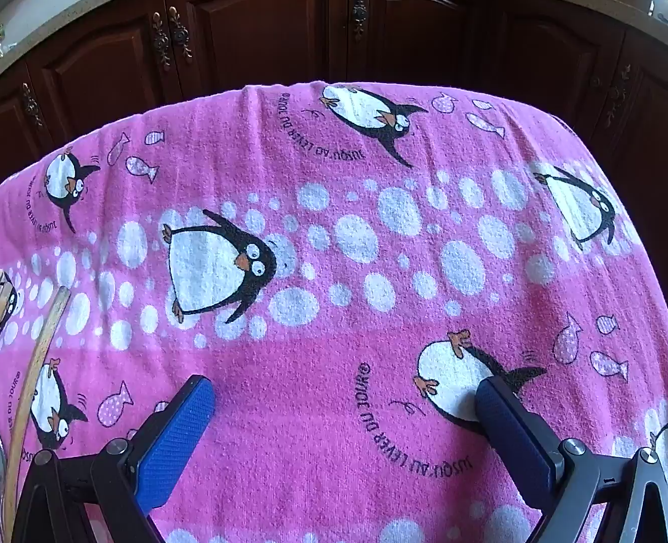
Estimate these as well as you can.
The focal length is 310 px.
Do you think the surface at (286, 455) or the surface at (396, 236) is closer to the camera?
the surface at (286, 455)
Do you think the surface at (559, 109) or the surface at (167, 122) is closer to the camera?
the surface at (167, 122)
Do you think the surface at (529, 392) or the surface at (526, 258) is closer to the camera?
the surface at (529, 392)
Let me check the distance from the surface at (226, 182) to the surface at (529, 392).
about 16.1 cm
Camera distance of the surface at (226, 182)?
about 14.1 cm
